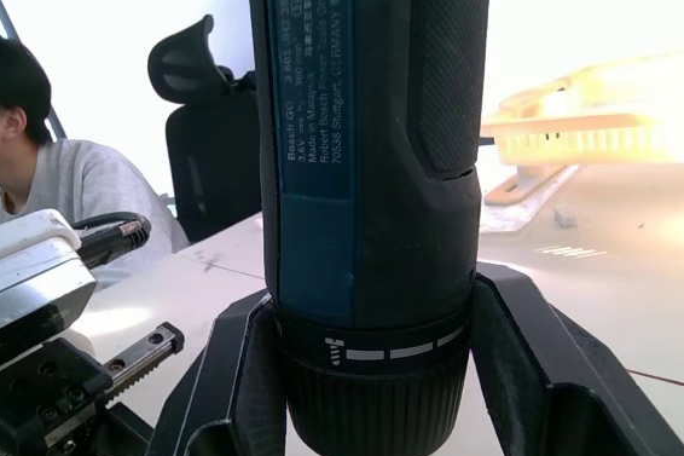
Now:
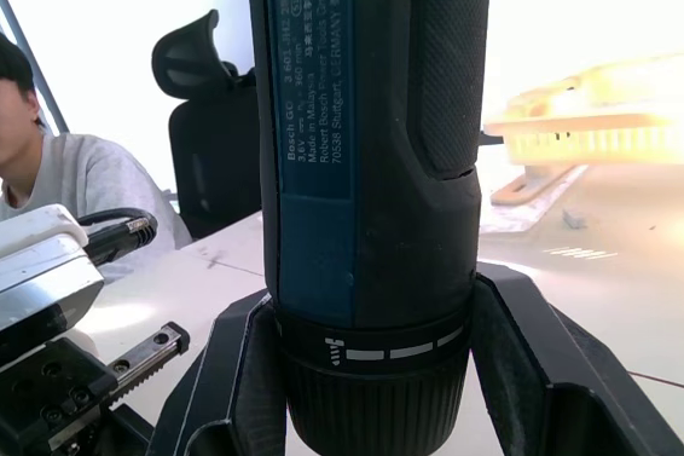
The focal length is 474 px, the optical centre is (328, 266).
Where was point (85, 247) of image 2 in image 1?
[78, 250]
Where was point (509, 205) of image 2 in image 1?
[501, 205]
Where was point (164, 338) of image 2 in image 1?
[159, 337]
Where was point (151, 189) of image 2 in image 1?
[148, 193]
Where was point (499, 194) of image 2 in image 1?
[492, 194]
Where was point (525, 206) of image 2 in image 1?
[516, 206]
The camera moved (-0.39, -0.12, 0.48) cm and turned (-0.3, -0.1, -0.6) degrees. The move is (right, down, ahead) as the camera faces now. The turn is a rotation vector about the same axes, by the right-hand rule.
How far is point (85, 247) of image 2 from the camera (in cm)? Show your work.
Match in image 1: (78, 250)
Lens distortion: small
With the camera's turn undone = (78, 250) rotated by (0.3, 0.1, 0.6) degrees = (79, 245)
Disparity in x = 79 - 85 = -6 px, too small to triangulate
Depth by eye ~ 13.8 cm
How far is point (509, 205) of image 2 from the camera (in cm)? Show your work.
Match in image 1: (501, 205)
Lens distortion: small
With the camera's turn undone = (501, 205) rotated by (0.3, 0.1, 0.6) degrees = (503, 204)
Disparity in x = 503 - 509 = -6 px, too small to triangulate
Depth by eye ~ 49.2 cm
